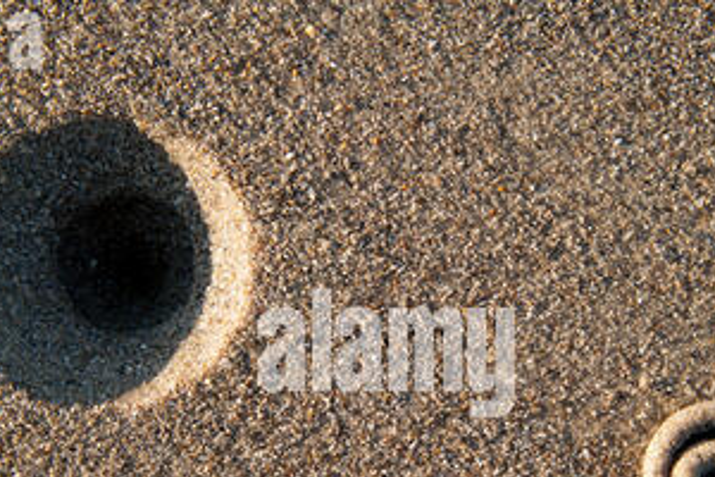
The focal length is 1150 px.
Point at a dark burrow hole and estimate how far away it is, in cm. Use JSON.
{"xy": [125, 261], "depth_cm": 19.0}
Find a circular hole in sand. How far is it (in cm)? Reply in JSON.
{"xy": [103, 263], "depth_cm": 18.9}
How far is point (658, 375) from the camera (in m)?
0.178
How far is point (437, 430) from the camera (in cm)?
17.9
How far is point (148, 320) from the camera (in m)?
0.188
